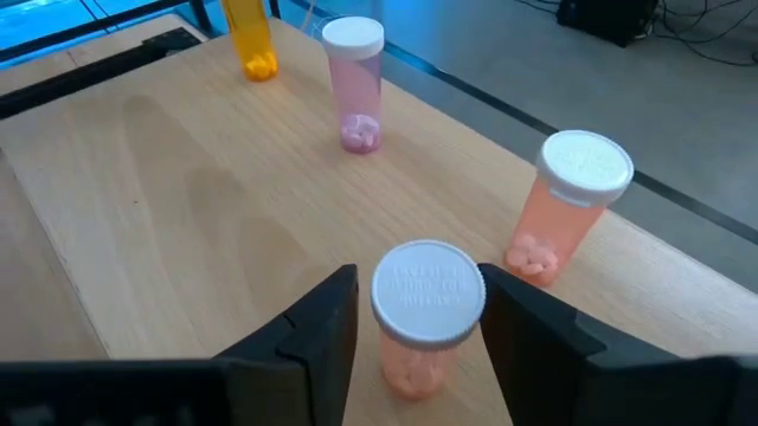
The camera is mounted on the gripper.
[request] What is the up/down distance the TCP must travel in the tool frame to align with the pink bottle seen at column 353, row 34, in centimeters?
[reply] up 6.9 cm
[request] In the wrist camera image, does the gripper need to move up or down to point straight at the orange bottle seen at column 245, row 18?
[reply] up
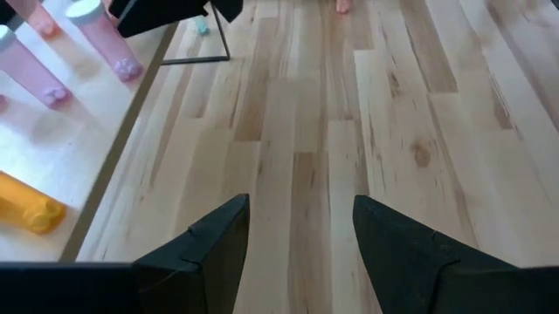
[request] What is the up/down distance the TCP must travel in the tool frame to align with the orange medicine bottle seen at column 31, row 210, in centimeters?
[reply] down 3.1 cm
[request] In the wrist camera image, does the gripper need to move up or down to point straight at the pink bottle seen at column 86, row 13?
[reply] up
